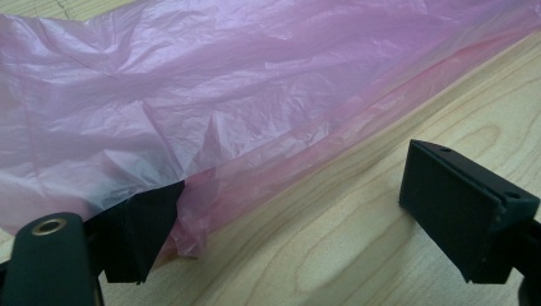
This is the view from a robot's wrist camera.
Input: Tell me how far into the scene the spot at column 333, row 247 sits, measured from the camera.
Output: It's roughly 93 mm from the lens.
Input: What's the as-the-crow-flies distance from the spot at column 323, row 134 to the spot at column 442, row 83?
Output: Just about 58 mm.
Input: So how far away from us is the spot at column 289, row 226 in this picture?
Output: Estimated at 96 mm.
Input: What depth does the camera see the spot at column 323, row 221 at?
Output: Approximately 97 mm.
